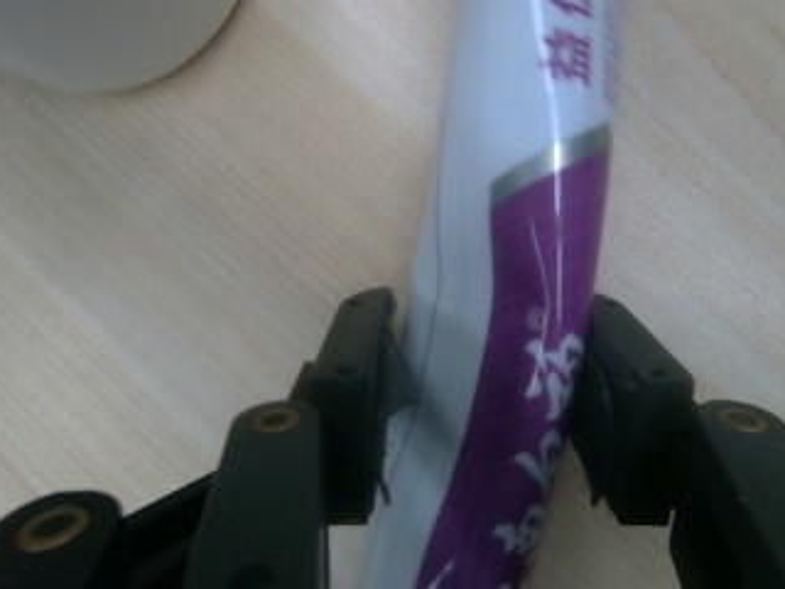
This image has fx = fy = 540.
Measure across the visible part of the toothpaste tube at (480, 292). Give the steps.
Actual span ≈ 2.9 cm
Edge pixels: (412, 281), (586, 309)
Span in the image = sqrt((586 - 412)^2 + (309 - 281)^2) = 176 px
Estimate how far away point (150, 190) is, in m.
0.120
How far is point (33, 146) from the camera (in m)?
0.122
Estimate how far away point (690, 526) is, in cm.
6.6
